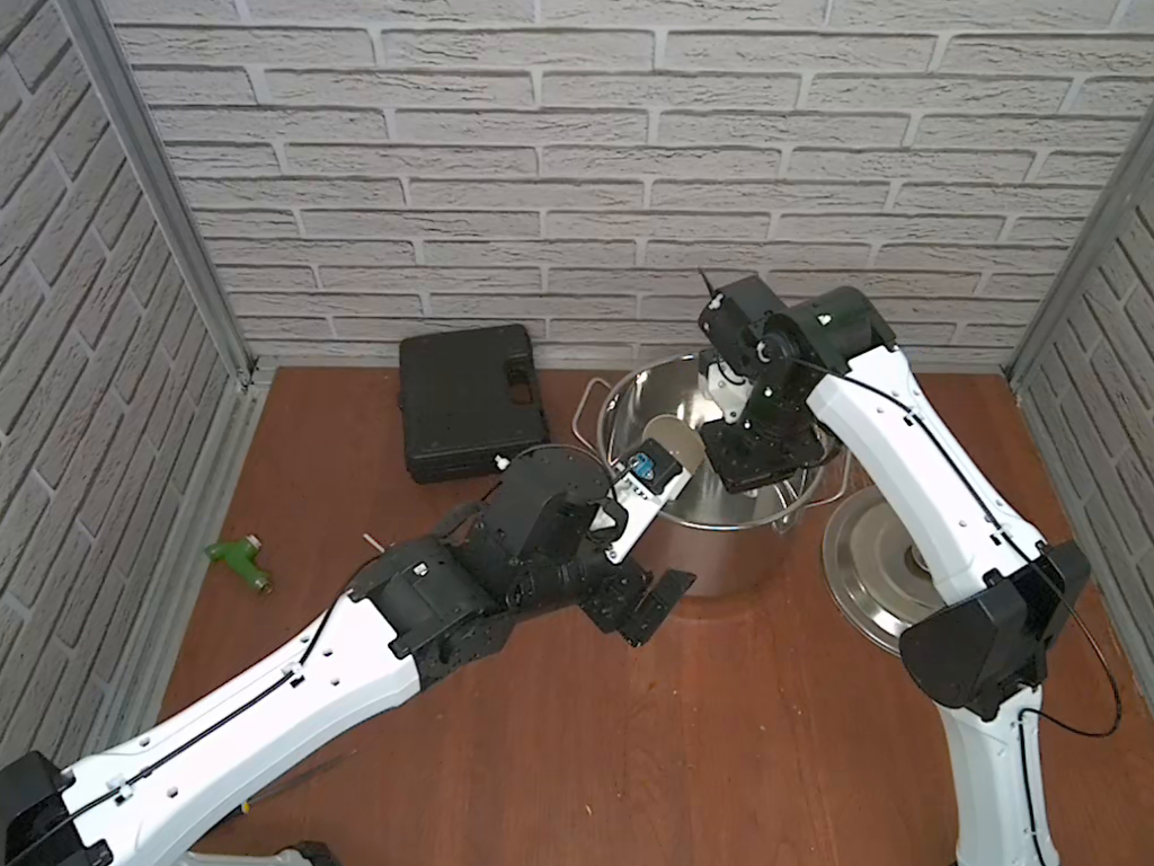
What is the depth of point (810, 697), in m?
0.91
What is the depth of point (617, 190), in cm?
104.4
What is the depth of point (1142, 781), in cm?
86.0
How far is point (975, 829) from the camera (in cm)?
64.8
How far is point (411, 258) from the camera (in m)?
1.13
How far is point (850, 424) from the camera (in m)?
0.59
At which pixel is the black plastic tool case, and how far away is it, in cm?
(453, 385), 114.9 cm
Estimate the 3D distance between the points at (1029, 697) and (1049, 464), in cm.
70.7
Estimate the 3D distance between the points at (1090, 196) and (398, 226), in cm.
89.6
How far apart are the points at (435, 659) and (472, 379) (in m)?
0.71
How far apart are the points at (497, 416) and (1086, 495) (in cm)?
80.9
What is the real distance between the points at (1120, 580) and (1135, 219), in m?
0.46
